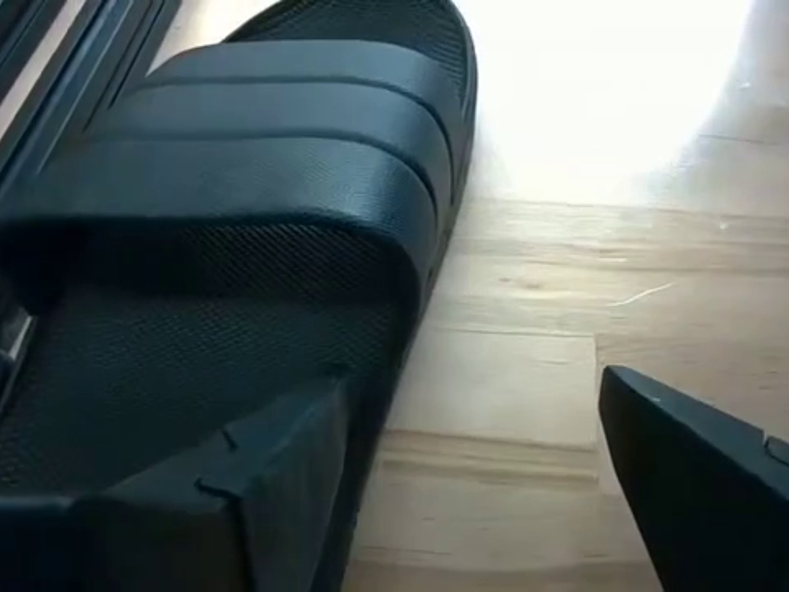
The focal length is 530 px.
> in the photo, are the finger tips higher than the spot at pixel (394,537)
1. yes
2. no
1
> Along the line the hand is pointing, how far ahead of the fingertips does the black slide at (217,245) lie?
12 mm
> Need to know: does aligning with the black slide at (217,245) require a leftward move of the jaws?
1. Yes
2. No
1
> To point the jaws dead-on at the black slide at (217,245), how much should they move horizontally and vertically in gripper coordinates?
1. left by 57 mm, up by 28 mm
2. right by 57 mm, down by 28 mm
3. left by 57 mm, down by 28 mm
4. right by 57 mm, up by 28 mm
1
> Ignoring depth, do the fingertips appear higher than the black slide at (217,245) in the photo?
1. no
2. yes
1
